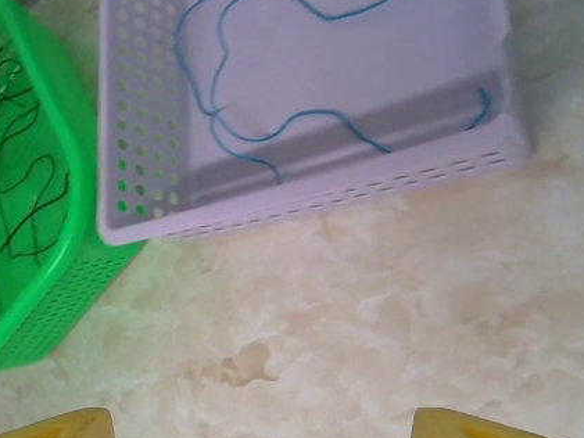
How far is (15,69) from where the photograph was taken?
57.9 centimetres

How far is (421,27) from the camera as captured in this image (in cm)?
33.6

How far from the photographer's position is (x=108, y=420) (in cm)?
9.0

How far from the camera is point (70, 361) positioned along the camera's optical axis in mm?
460

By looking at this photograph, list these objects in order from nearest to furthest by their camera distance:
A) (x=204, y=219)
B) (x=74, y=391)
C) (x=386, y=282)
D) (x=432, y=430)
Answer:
1. (x=432, y=430)
2. (x=204, y=219)
3. (x=386, y=282)
4. (x=74, y=391)

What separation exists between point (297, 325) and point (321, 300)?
2.3 centimetres

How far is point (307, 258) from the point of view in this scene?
0.35 meters

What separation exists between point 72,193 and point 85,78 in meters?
0.23

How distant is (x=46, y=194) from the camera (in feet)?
1.69

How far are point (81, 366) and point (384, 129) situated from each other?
31.7 cm

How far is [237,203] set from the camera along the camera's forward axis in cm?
28.3

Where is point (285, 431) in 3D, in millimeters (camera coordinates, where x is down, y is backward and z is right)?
(133, -337, -5)

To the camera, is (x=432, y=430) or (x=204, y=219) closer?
(x=432, y=430)

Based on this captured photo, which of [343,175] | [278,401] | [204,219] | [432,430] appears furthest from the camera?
[278,401]

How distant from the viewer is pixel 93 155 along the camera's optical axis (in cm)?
35.8

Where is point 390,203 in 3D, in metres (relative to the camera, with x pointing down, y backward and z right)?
(-0.009, -0.329, 0.058)

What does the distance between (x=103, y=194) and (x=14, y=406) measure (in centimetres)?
27.8

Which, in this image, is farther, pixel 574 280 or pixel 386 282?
pixel 386 282

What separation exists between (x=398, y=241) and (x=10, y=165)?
43.9cm

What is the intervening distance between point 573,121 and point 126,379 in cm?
35.1

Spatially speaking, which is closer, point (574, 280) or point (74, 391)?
point (574, 280)

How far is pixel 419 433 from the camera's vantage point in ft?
0.29

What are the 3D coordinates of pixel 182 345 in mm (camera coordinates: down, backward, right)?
(93, -395, -81)
